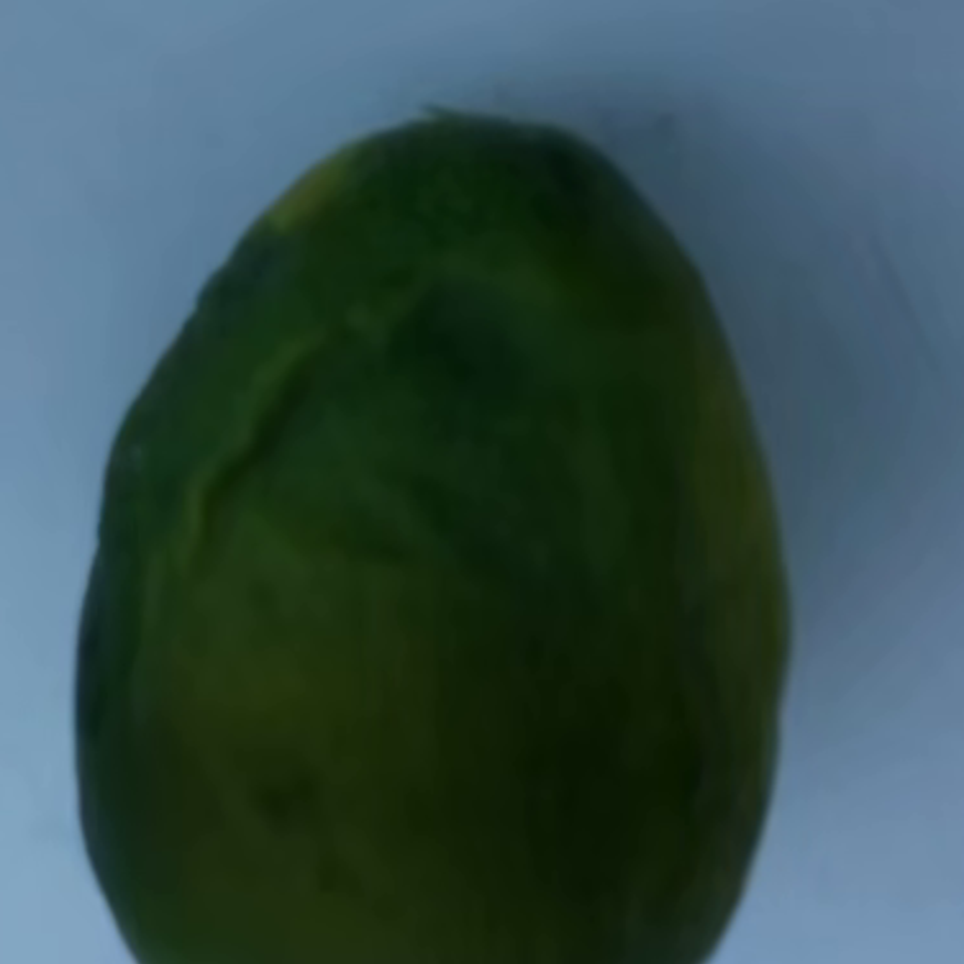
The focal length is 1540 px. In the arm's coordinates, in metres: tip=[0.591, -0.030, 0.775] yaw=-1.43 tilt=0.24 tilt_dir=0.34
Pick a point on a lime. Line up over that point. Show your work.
Lime: pixel (434, 567)
Going straight down, the gripper lands at: (401, 766)
Offset right in the image ≈ 0.003 m
Offset up in the image ≈ 0.015 m
Image right, in the arm's axes = (cos(yaw), sin(yaw)) = (cos(-1.43), sin(-1.43)) = (0.140, -0.990)
Image up, in the arm's axes = (-sin(yaw), cos(yaw)) = (0.990, 0.140)
Move = offset right × image right + offset up × image up = 0.003 × (0.140, -0.990) + 0.015 × (0.990, 0.140) = (0.015, -0.001) m
New position = tip + move = (0.591, -0.030) + (0.015, -0.001) = (0.606, -0.031) m
Distance to move = √(0.015² + (-0.001)²) = 0.015 m
Lined up before moving (within 0.02 m)? 0.015 < 0.02, so yes
